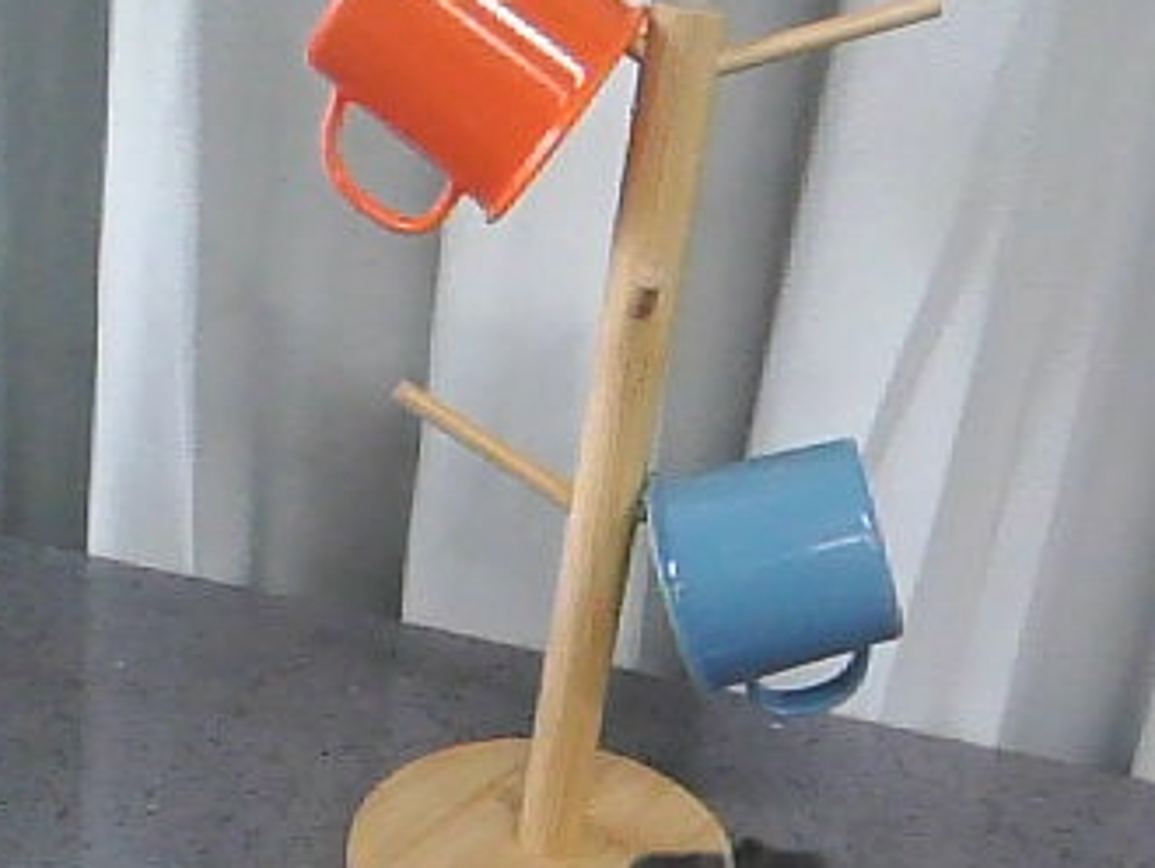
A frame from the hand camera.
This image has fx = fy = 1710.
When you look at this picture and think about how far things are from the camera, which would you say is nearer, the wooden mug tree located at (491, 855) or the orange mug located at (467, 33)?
the orange mug
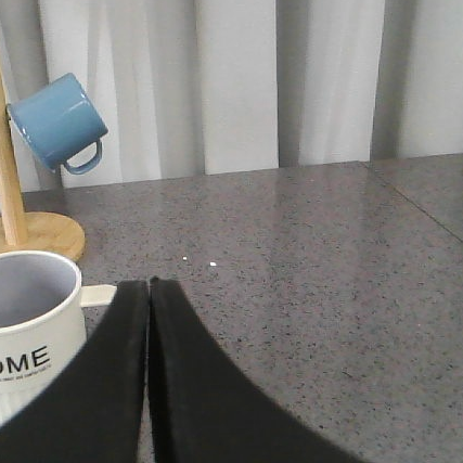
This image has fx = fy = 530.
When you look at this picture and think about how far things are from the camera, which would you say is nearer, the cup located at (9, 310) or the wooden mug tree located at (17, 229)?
the cup
